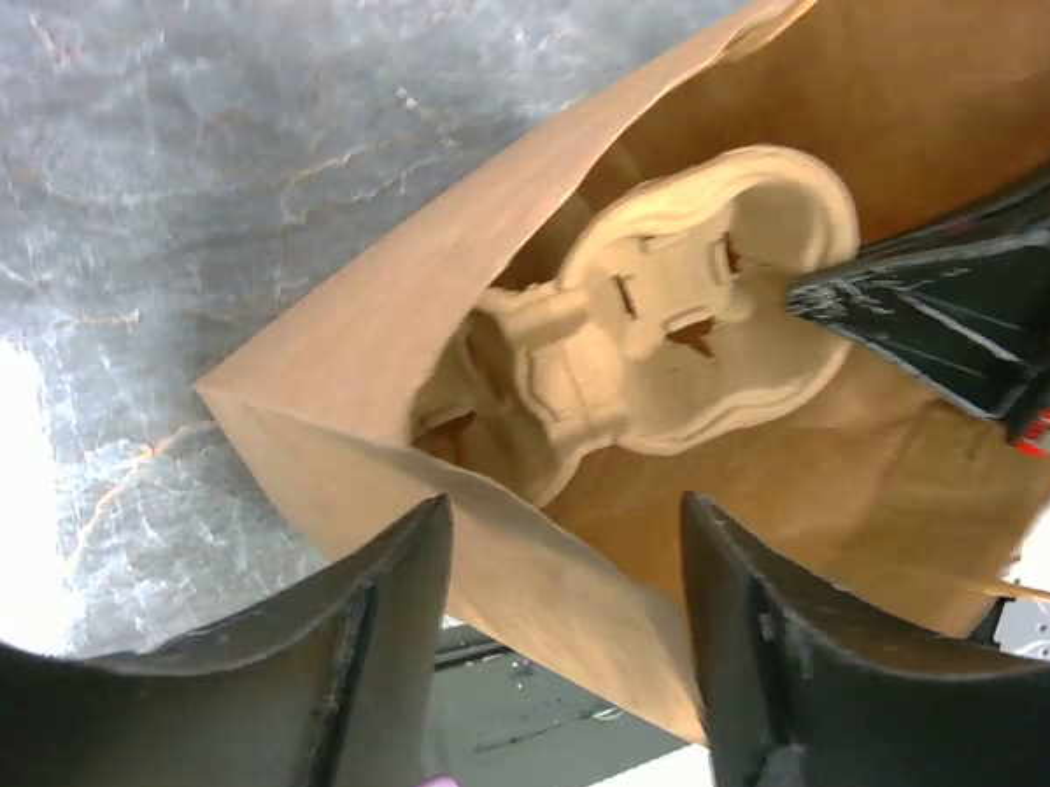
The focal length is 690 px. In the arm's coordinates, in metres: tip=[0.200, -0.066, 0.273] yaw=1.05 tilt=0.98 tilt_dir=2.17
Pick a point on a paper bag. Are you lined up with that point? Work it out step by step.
Paper bag: pixel (889, 491)
Going straight down, the gripper lands at: (544, 504)
Offset right in the picture ≈ 0.154 m
Offset up in the picture ≈ -0.011 m
Picture right, in the arm's axes = (cos(yaw), sin(yaw)) = (cos(1.05), sin(1.05)) = (0.498, 0.867)
Picture up, in the arm's axes = (-sin(yaw), cos(yaw)) = (-0.867, 0.498)
Move = offset right * picture right + offset up * picture up = 0.154 * (0.498, 0.867) + (-0.011) * (-0.867, 0.498) = (0.086, 0.128) m
Goal = tip + move = (0.200, -0.066) + (0.086, 0.128) = (0.286, 0.062) m
Length of the move = sqrt(0.086^2 + 0.128^2) = 0.154 m
Lined up (within 0.02 m)? 0.154 >= 0.02, so no
